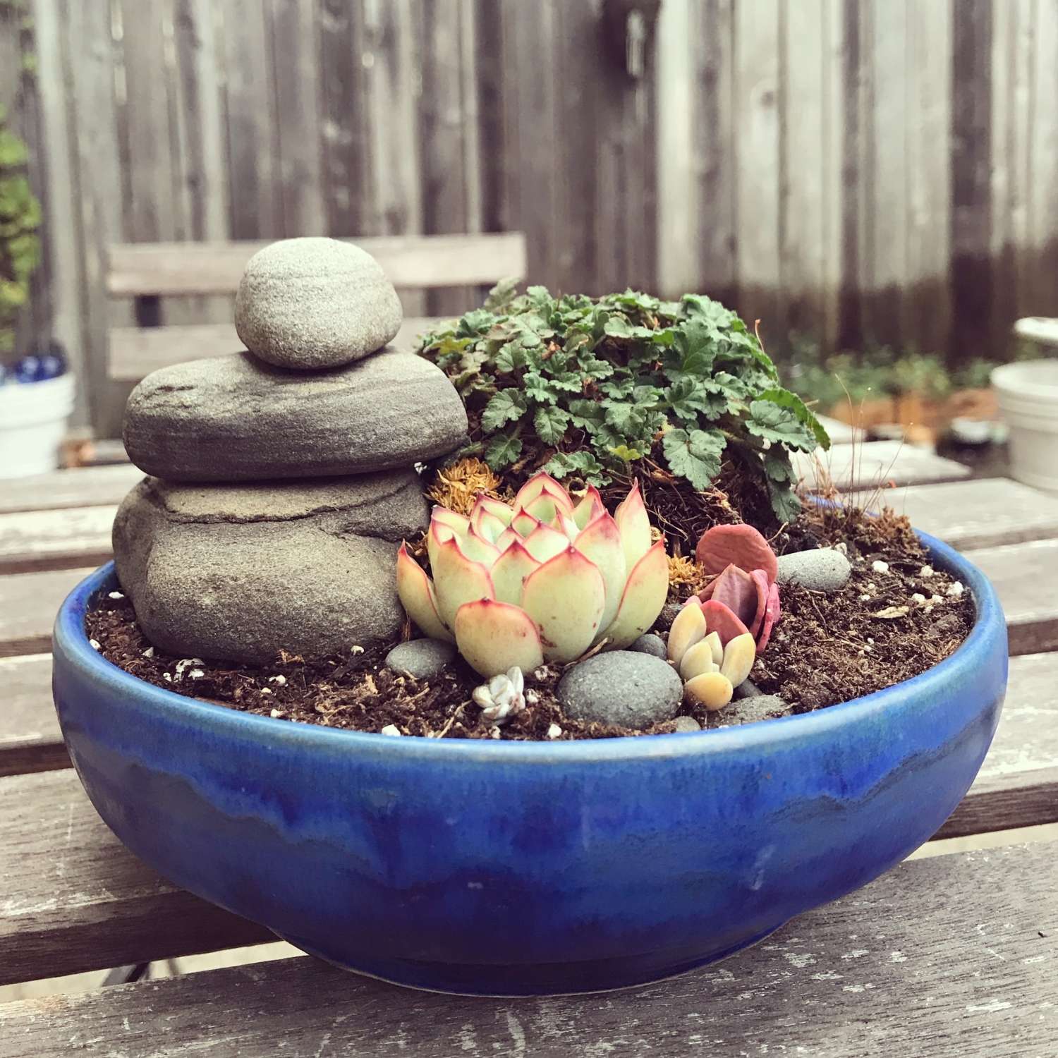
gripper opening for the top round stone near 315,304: 5.4 cm
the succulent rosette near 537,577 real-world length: 7.8 cm
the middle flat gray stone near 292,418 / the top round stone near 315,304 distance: 3.9 cm
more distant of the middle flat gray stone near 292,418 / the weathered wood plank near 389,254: the weathered wood plank
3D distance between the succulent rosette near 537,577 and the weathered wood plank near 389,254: 110.6 cm
